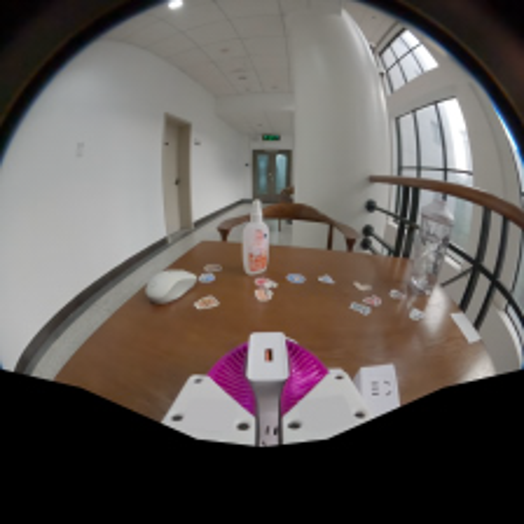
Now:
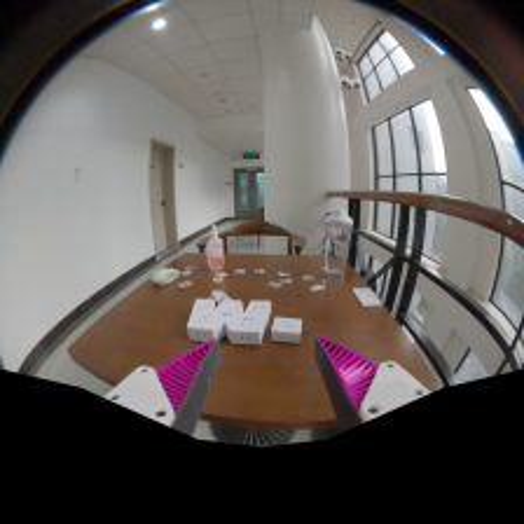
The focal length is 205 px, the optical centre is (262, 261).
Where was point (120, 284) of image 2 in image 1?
[126, 269]
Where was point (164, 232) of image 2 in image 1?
[178, 213]
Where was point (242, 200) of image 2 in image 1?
[260, 182]
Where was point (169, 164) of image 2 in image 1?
[185, 141]
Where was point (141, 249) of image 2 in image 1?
[151, 230]
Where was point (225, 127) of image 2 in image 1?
[245, 106]
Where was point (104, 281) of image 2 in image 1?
[108, 267]
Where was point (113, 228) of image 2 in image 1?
[120, 207]
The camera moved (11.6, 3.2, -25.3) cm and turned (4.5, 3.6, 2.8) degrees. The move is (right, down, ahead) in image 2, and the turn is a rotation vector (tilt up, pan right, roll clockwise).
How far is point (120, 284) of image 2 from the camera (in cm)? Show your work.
In image 1: (126, 269)
Lens distortion: too large to triangulate
Depth: about 217.7 cm
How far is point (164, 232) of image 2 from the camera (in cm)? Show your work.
In image 1: (178, 213)
Lens distortion: too large to triangulate
Depth: about 368.0 cm
